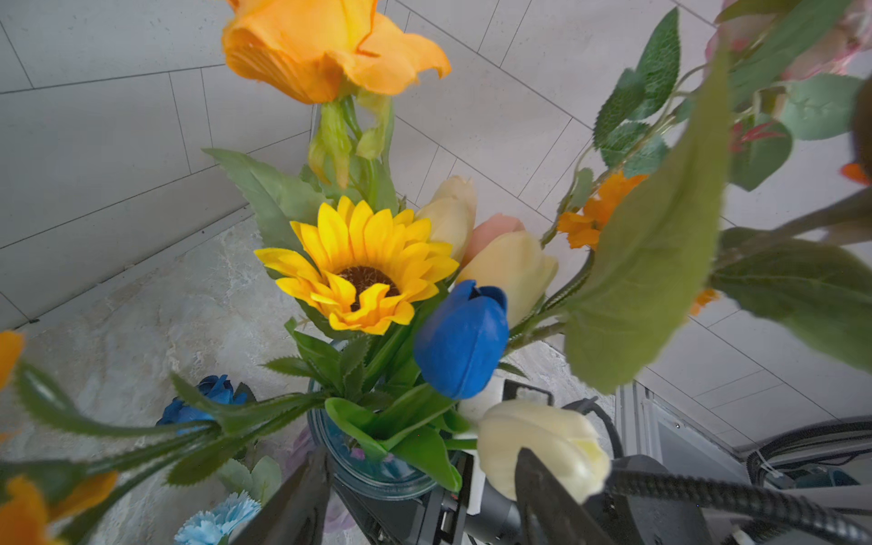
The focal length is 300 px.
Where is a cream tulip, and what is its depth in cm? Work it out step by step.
Pixel: (542, 443)
Edges: (477, 448), (605, 452)
Span in the image = √((605 − 477)² + (452 − 448)²) = 128 px
Physical span ≈ 4.3 cm
Distance = focal length × physical span ÷ span in the image = 300 × 4.3 ÷ 128 = 10.1 cm
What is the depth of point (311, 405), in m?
0.14
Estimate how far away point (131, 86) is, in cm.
28.8
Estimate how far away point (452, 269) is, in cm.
13.0
